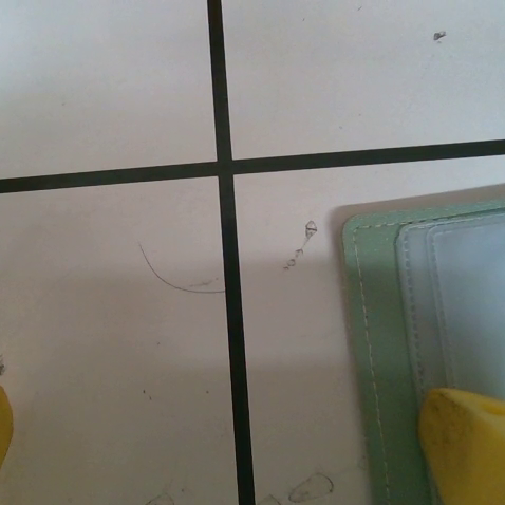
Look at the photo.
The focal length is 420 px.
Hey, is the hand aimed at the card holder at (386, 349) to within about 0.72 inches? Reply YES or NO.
NO

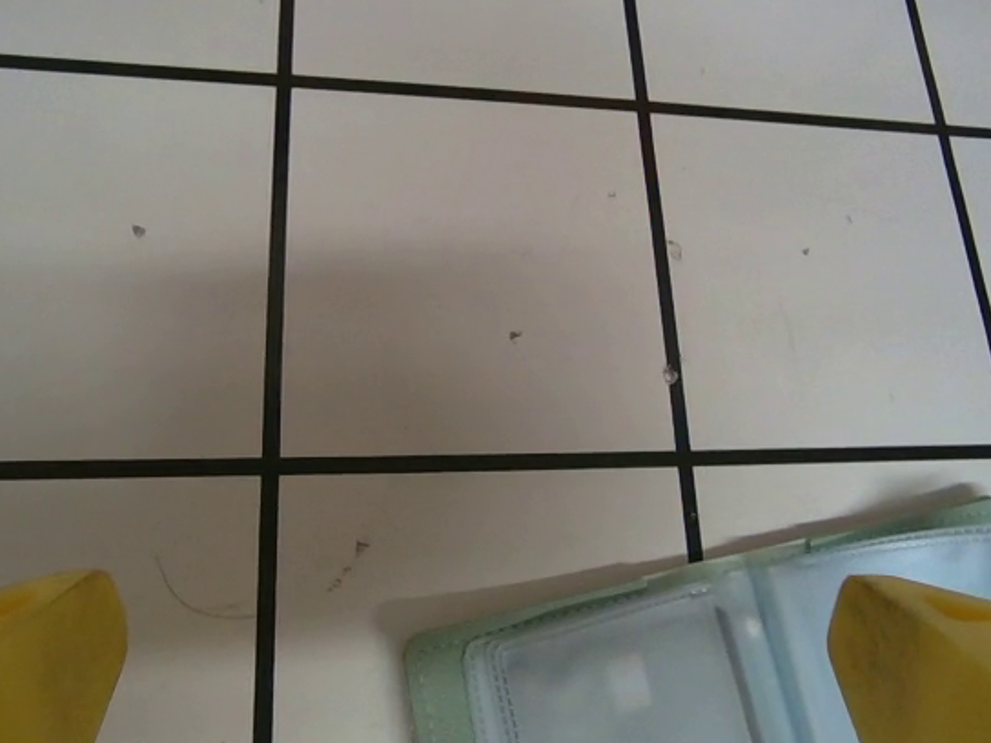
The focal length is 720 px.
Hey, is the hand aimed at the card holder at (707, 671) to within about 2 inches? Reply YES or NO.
NO

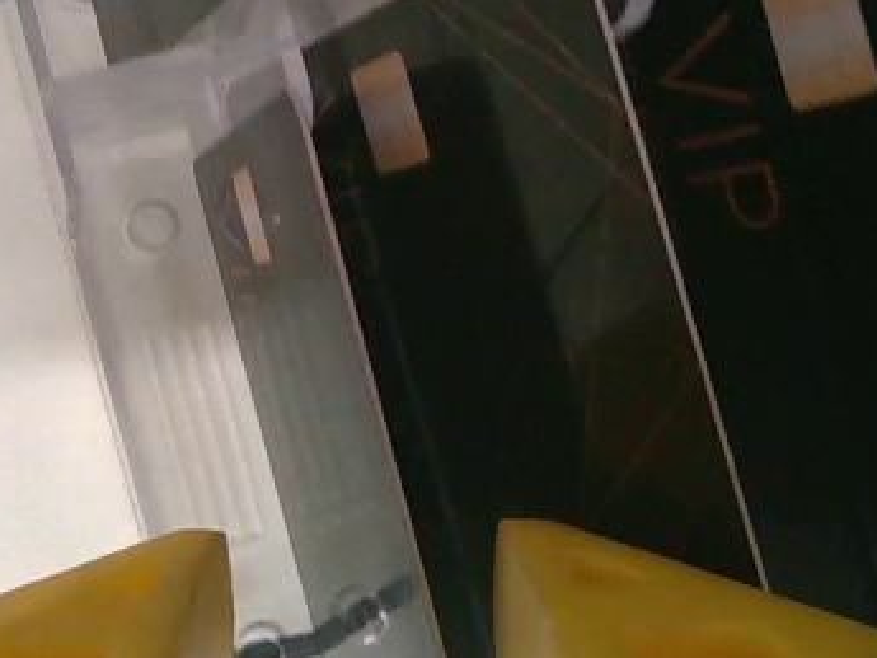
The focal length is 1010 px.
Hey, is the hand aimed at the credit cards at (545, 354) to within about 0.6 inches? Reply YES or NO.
NO

